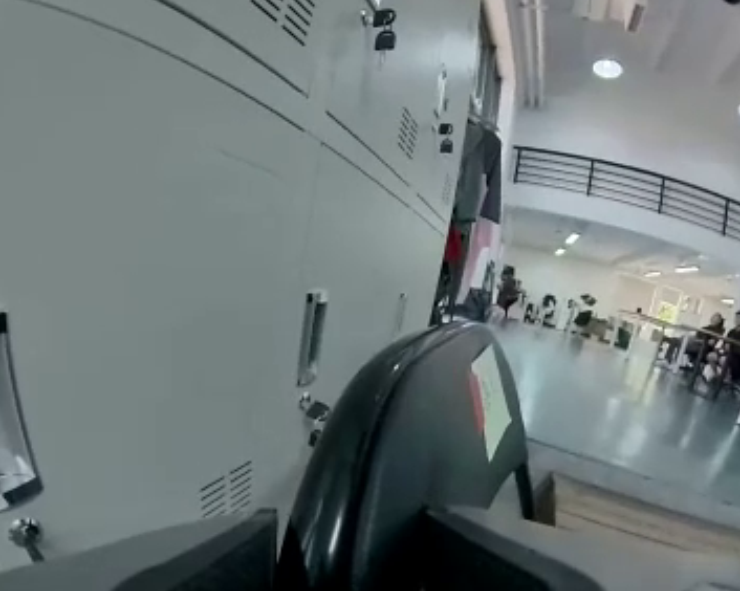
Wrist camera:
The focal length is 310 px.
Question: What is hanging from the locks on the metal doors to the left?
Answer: Keys with black heads

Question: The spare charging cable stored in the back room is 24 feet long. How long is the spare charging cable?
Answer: The spare charging cable is 24 feet long.

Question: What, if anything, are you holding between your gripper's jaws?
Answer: Nothing that can be seen

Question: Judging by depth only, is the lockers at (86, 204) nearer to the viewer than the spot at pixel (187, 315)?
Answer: Yes

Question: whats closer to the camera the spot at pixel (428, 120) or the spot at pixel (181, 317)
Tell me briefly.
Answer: The spot at pixel (181, 317), it seems.

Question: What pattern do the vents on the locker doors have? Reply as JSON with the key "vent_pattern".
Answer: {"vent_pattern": "rows of short parallel slots"}

